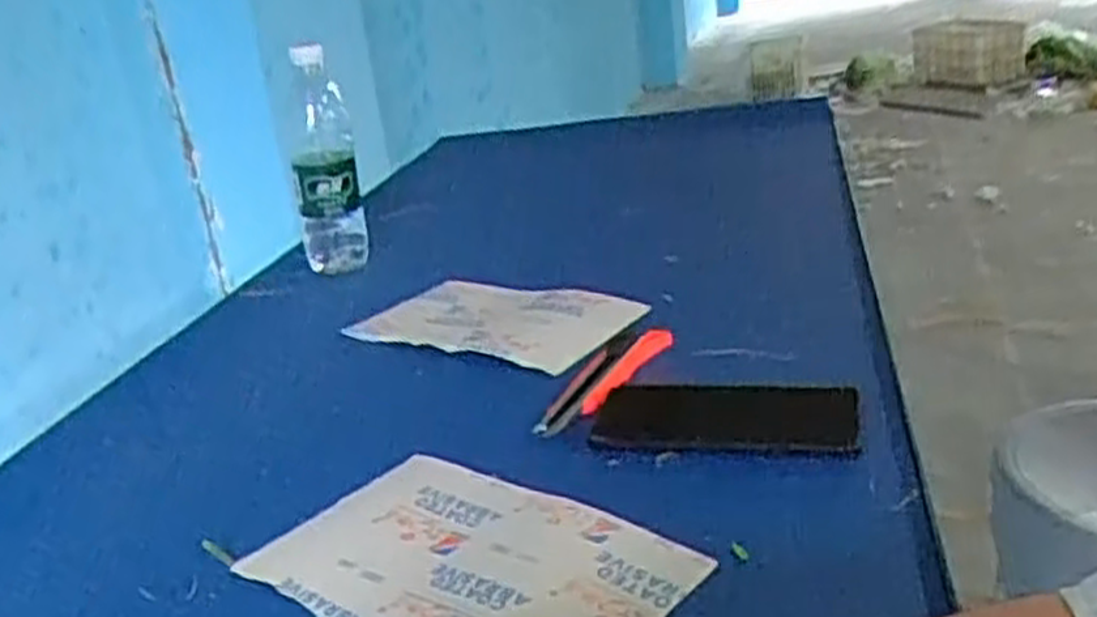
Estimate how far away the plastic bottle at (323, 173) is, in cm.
101.9
